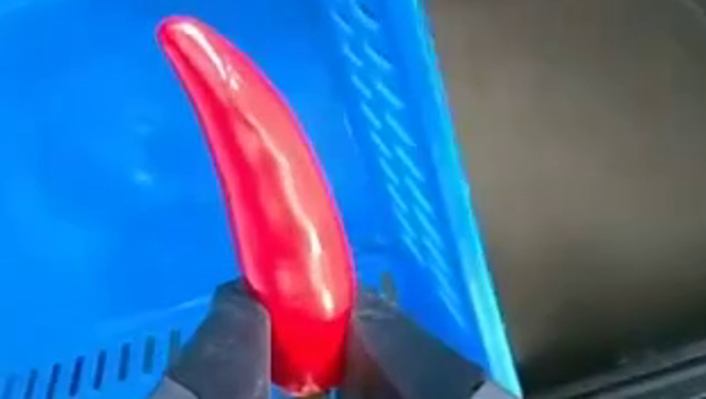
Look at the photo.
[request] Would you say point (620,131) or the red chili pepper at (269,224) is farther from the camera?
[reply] point (620,131)
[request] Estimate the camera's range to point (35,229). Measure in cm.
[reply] 18.0
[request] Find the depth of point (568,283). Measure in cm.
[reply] 19.9
